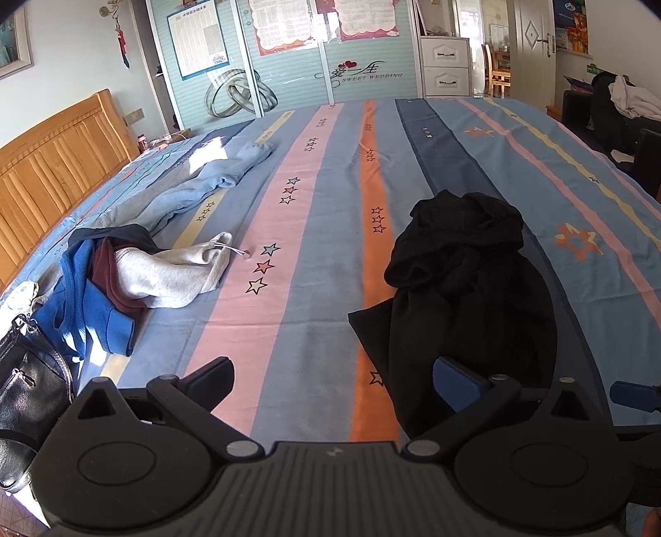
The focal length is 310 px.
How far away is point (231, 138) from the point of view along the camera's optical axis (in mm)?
1219

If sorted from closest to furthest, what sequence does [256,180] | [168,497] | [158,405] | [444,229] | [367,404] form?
1. [168,497]
2. [158,405]
3. [367,404]
4. [444,229]
5. [256,180]

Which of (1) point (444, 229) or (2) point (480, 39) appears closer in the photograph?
(1) point (444, 229)

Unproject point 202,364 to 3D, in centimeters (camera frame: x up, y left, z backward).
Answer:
(-10.6, 17.5, -37.7)

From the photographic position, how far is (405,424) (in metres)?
0.24

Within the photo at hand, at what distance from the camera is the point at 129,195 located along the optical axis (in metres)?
1.01

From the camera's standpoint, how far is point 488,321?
28.3 cm

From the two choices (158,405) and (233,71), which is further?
(233,71)

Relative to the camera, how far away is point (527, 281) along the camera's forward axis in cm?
31.5

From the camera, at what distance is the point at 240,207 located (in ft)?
2.22

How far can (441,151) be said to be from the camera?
74.6 centimetres

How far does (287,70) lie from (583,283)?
2.38 meters

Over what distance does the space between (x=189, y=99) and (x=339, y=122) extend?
178.1 cm

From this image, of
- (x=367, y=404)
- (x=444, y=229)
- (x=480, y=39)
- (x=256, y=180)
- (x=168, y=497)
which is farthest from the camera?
(x=480, y=39)

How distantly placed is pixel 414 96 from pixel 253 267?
7.249 ft

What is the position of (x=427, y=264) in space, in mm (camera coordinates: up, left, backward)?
(24, -111, -355)

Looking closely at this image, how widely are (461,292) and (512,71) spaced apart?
344.9cm

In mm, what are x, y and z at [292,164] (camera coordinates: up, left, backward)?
(336, 115, -811)

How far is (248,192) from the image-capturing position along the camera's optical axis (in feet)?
2.38

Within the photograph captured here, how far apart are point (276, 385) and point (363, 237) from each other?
287 mm

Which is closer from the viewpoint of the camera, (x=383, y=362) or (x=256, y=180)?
(x=383, y=362)

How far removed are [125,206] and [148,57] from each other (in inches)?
79.78

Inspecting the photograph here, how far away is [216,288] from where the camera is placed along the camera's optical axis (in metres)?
0.48
